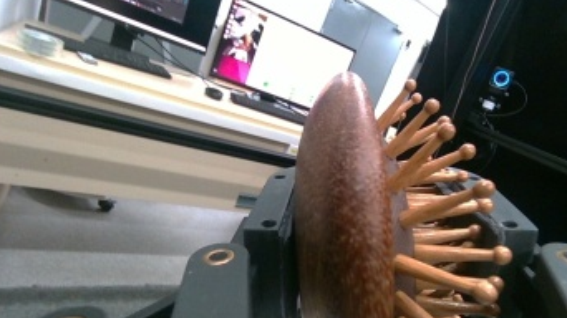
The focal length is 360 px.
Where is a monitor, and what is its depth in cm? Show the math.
Location: (276, 57)
Opposite edges: (269, 92), (294, 24)
Apparent span = √((294 − 269)² + (92 − 24)²) = 72 px
True span ≈ 32.8 cm
Depth = focal length × true span ÷ apparent span = 360 × 32.8 ÷ 72 = 164.0 cm
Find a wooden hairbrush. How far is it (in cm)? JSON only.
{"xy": [387, 292], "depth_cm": 6.8}
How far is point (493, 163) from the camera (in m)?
1.412
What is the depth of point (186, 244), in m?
1.719
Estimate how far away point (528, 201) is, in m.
1.284
